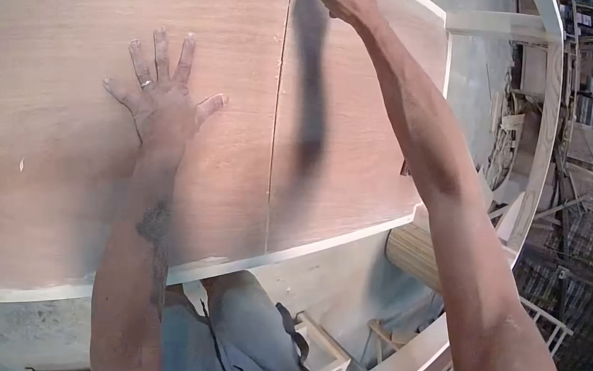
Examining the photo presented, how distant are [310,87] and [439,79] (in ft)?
1.46

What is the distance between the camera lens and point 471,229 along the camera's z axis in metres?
0.21

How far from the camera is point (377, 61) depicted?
305 millimetres

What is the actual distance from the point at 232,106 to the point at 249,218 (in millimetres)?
191

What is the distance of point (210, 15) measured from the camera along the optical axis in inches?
13.62

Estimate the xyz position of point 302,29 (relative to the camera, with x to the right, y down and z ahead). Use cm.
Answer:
(1.0, -25.7, 41.8)

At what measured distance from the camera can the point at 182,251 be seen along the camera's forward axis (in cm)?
42.3

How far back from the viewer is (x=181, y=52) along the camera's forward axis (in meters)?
0.32

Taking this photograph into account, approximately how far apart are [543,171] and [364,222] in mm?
498

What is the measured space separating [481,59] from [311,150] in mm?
2417

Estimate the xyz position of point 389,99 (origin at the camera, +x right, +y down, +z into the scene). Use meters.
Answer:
(0.108, -0.098, 0.305)

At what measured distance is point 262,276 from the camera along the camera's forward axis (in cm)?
140.0

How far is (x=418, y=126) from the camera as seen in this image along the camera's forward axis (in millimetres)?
267

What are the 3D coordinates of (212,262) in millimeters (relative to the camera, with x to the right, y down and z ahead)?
(-146, 134, 464)

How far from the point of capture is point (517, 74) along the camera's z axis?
2.24 meters

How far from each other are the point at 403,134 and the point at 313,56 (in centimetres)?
24.5

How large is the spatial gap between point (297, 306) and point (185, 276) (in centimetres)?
127.8

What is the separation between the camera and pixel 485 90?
206.9 centimetres
